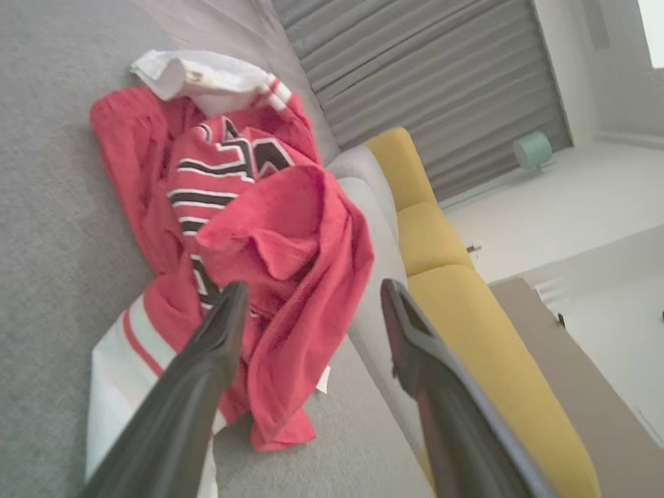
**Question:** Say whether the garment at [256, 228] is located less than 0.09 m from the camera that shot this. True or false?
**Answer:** False

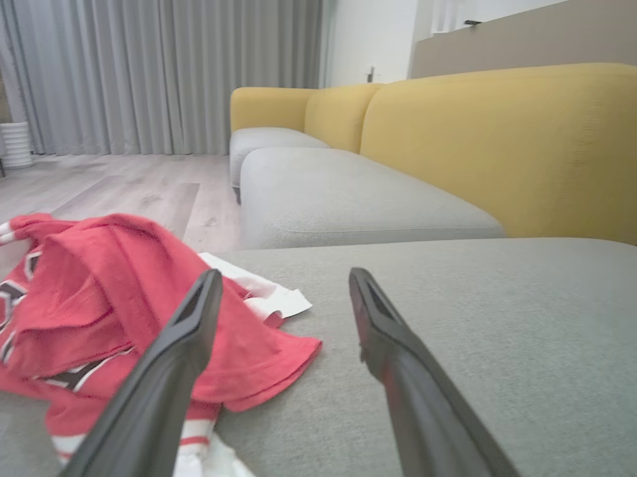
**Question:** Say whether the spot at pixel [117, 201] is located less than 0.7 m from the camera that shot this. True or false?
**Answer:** False

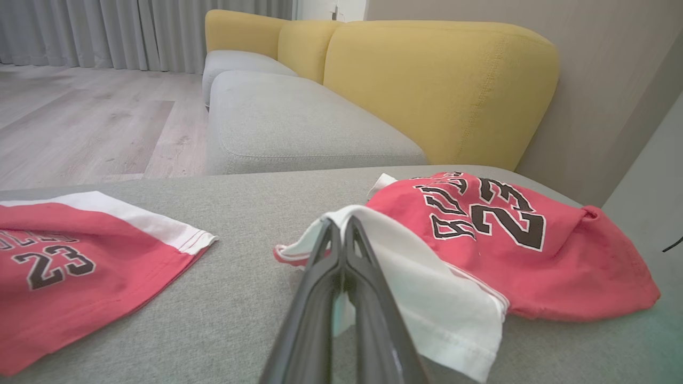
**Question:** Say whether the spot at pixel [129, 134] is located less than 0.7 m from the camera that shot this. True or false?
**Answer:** False

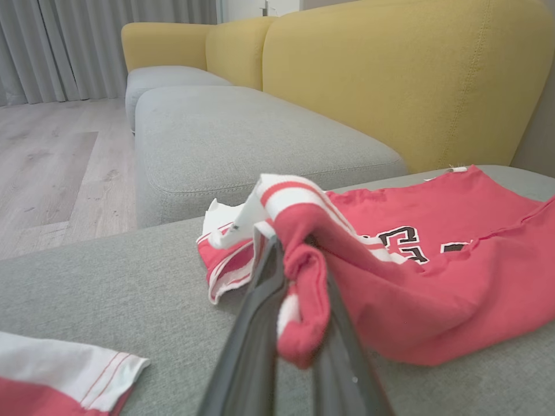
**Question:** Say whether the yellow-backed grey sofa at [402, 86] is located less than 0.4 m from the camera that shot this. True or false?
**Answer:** False

